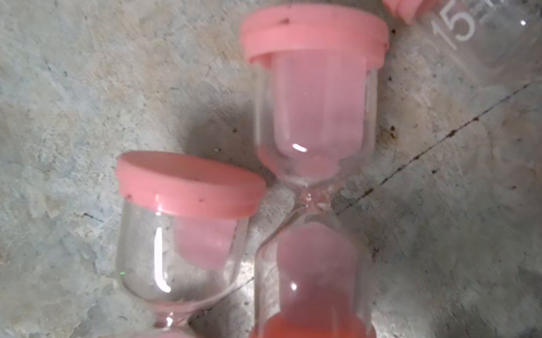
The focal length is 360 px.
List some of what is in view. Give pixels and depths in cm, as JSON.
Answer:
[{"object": "pink hourglass", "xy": [316, 110], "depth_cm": 9.7}]

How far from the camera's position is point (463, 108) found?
0.115 metres

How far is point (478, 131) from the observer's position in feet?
0.373

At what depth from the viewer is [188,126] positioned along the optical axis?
0.142 meters

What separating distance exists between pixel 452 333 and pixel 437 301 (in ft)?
0.042

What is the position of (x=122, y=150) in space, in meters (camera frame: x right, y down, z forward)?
(-0.054, -0.006, 0.151)

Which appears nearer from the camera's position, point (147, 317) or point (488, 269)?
point (488, 269)

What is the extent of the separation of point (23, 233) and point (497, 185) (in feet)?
0.608

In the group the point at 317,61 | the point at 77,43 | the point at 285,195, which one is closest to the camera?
the point at 317,61

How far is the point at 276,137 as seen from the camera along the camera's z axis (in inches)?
4.02

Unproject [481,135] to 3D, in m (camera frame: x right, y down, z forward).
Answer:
(0.072, -0.011, 0.113)

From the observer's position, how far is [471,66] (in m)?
0.105

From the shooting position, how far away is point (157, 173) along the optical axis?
105 mm

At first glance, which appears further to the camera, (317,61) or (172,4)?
(172,4)

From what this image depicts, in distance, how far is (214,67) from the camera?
0.448 feet

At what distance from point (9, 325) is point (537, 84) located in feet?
0.741

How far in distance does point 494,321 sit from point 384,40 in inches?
3.93

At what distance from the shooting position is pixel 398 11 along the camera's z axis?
0.095 meters
